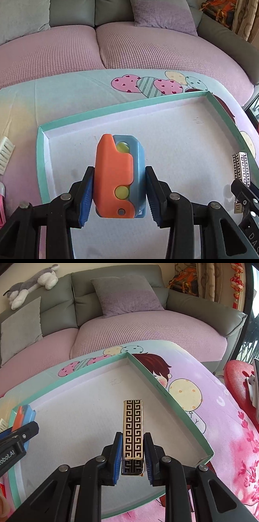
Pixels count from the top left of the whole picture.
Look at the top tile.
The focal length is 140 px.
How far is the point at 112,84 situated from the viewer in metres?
0.252

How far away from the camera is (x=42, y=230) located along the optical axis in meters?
0.110

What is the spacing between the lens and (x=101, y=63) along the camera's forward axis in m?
0.368

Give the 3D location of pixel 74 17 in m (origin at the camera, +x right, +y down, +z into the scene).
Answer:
(-0.283, -0.620, 0.545)

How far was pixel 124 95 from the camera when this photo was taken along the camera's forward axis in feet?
0.774

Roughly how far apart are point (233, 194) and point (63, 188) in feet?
0.786

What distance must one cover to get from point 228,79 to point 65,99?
58.6 centimetres

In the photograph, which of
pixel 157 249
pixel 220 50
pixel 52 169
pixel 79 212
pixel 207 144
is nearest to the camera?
pixel 79 212

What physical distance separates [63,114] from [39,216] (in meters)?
0.169

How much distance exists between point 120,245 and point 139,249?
22 millimetres

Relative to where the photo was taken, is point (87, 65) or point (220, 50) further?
point (220, 50)

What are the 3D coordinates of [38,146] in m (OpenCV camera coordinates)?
(-0.103, 0.019, 0.137)

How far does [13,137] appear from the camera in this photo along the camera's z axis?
6.43 inches

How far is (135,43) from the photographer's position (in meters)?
0.395

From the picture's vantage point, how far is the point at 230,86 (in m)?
0.463

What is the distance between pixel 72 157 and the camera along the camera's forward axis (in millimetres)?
163

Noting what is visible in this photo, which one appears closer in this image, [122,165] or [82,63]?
[122,165]
